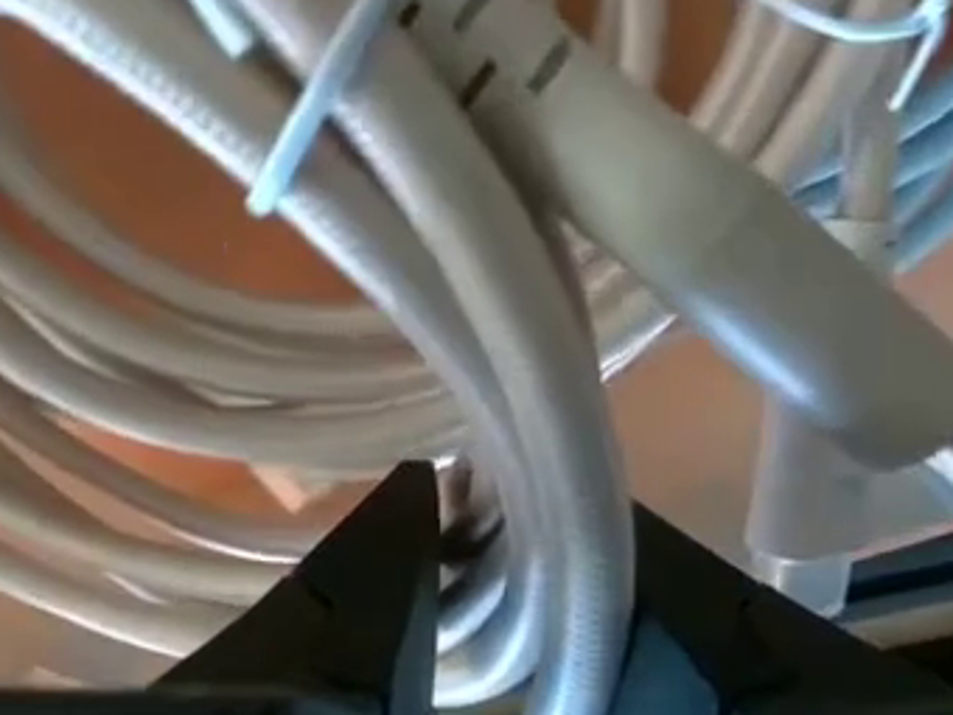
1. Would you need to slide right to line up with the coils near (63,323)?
no
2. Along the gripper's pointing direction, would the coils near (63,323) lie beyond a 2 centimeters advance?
yes
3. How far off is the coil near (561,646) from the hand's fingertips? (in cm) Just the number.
3.1
